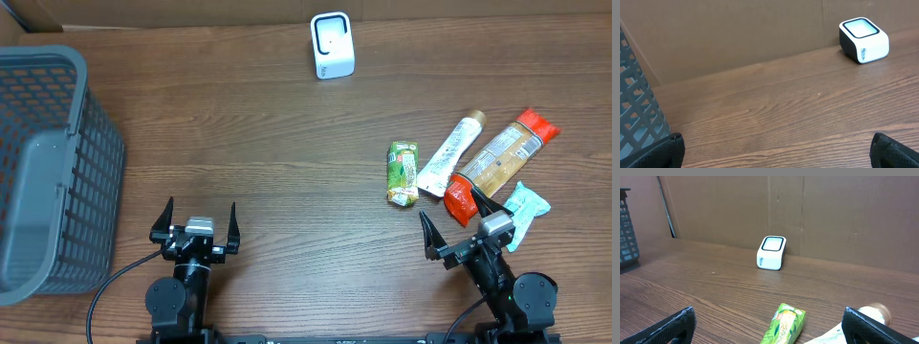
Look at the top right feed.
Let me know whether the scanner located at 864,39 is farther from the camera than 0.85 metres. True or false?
false
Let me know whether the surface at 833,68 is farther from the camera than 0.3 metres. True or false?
true
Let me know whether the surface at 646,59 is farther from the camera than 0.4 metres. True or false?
true
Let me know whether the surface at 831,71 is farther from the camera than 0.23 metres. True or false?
true
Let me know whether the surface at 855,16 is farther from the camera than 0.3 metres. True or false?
true
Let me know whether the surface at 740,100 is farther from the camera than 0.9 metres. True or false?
false
